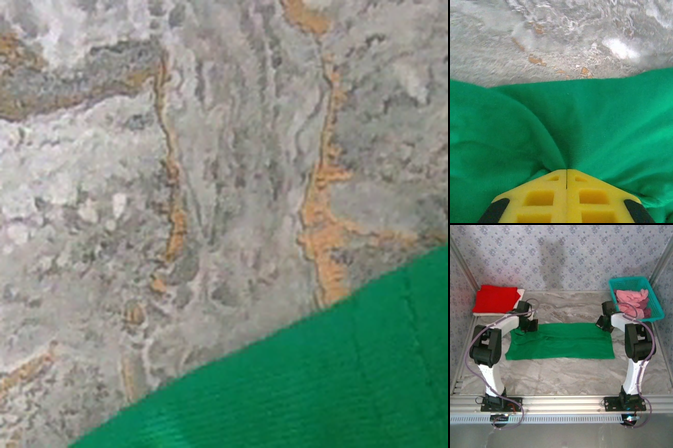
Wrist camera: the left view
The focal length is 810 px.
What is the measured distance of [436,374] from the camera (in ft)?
0.267

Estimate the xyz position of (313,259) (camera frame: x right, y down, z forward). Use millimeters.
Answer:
(10, 4, 93)

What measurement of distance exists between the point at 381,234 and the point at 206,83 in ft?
0.091

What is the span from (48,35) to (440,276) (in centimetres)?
5.7

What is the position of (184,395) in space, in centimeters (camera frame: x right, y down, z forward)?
(-0.5, 2.0, 9.5)

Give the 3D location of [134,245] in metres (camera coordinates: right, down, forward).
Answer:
(-0.011, 0.003, 0.101)

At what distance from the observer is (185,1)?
0.328 ft

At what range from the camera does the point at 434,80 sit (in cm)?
8.9

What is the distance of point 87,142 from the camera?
0.104 metres

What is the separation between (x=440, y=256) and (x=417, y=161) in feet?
0.037

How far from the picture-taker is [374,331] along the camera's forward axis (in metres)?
0.085

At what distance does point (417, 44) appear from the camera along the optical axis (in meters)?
0.090

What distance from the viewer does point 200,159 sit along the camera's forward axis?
0.324ft

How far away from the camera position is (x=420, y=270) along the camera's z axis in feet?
0.280

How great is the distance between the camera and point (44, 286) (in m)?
0.106

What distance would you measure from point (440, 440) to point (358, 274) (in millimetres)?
21

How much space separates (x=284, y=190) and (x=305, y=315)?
0.58 inches
